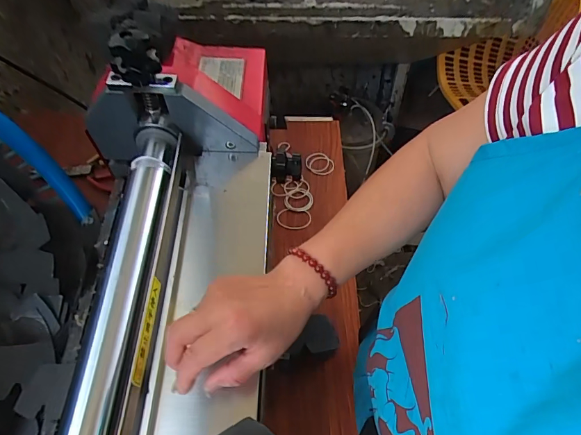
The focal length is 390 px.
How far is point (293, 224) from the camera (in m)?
0.694
